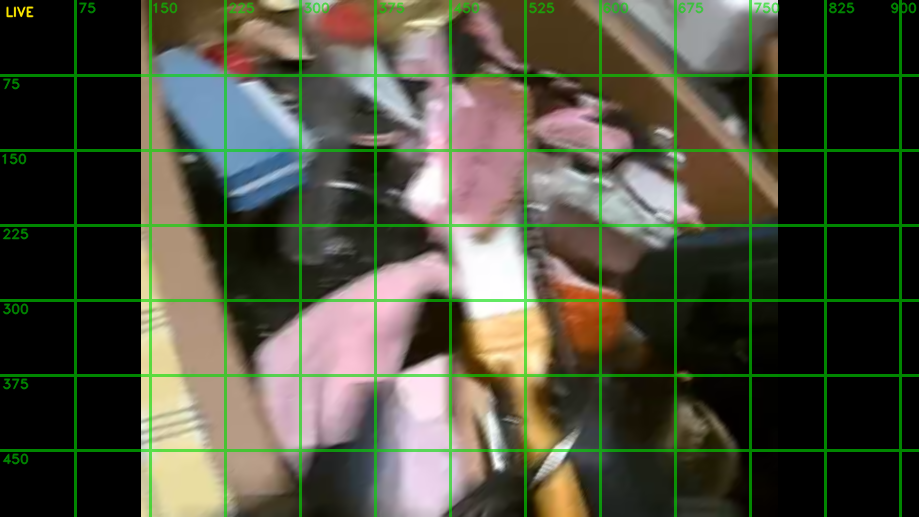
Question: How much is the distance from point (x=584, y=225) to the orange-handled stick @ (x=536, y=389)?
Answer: 64 millimeters

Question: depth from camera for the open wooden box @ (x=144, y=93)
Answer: 171 millimeters

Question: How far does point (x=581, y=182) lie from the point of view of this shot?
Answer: 199 millimeters

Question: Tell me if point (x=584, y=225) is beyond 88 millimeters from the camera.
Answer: yes

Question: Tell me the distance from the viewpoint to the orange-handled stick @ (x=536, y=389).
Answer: 165 millimeters

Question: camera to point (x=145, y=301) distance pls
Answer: 224 millimeters

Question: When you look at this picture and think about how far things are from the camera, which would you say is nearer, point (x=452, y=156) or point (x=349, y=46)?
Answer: point (x=452, y=156)

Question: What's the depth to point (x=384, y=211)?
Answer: 188 millimeters

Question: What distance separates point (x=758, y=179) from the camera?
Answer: 236 millimeters

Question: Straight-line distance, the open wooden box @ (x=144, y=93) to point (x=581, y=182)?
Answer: 152 millimeters

